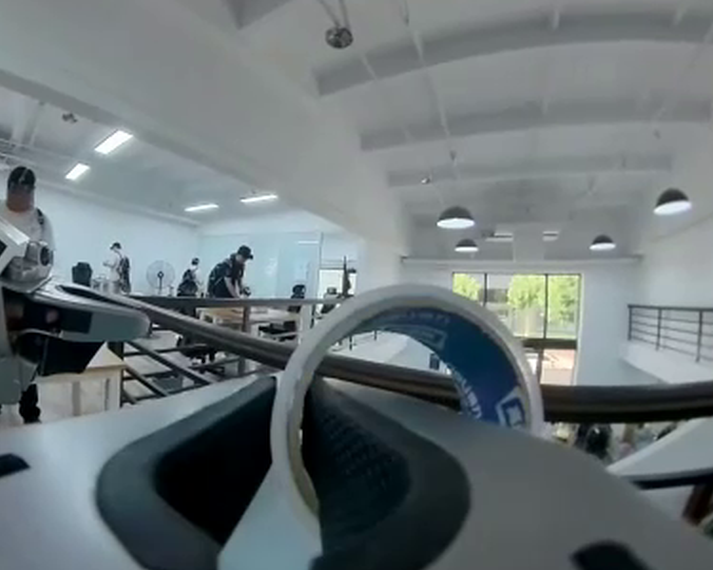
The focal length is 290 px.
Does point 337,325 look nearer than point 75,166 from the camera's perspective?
Yes

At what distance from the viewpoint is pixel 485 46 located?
2374 millimetres

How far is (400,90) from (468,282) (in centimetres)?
415.4

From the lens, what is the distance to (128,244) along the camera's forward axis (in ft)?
15.91

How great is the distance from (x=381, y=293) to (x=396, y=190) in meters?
6.11

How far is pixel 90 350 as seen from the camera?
185 millimetres

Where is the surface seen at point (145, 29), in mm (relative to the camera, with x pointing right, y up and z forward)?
(-1469, 1885, 1243)

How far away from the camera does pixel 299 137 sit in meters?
3.12

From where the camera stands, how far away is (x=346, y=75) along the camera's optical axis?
2.98 metres

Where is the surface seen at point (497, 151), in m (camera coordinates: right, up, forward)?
(2.418, 2.119, 4.420)

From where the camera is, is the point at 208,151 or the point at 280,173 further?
the point at 280,173

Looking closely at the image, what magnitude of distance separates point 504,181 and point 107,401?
6.47 metres

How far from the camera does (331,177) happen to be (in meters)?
3.86

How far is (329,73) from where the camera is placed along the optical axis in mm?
3017

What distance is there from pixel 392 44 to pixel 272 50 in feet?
4.37

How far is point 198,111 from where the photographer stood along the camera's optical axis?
1.85m

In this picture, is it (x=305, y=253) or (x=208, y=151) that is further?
(x=305, y=253)
